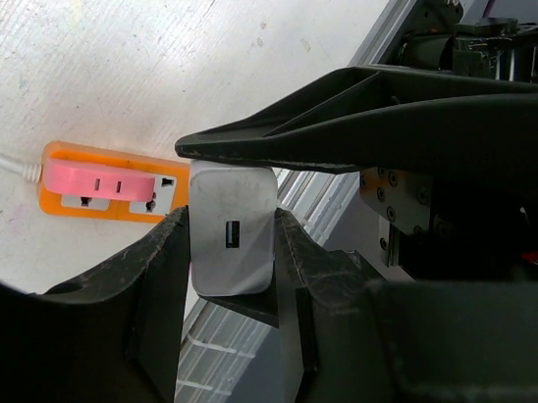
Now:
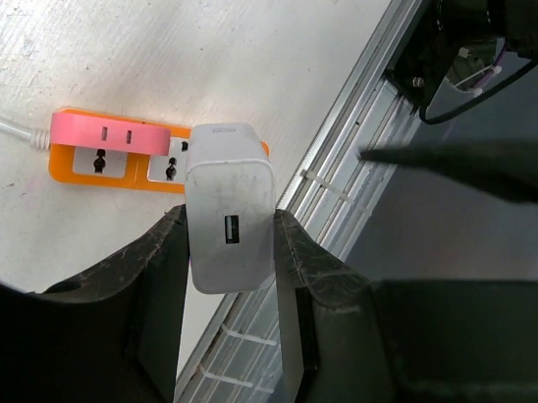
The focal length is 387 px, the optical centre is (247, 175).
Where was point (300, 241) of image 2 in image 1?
on the gripper
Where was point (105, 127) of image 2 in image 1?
[98, 179]
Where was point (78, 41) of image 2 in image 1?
[70, 82]
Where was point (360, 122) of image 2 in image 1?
hidden
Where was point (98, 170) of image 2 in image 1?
[84, 203]
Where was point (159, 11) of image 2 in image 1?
[147, 56]
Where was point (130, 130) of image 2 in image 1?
[119, 181]
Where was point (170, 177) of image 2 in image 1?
[149, 209]
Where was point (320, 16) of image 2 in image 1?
[293, 62]
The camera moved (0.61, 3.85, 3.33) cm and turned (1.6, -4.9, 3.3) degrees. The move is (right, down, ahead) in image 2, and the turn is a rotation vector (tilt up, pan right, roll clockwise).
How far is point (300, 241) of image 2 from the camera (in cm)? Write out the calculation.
In image 1: it moves with the camera, so can't triangulate
Depth ≈ 10.6 cm
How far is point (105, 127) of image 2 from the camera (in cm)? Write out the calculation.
In image 1: (98, 179)
Lens distortion: small
With the camera's turn undone = (98, 179) rotated by (-1.6, 4.9, -3.3) degrees = (136, 197)
Disparity in y = 197 - 127 = 70 px
Pixels from centre = 197 - 175 = 22 px
Depth = (focal length * move down - pixels from centre * move ahead) / disparity = (387 * 3.85 - 22 * 3.33) / 70 = (1489.95 - 73.26) / 70 = 1416.69 / 70 = 20.2 cm
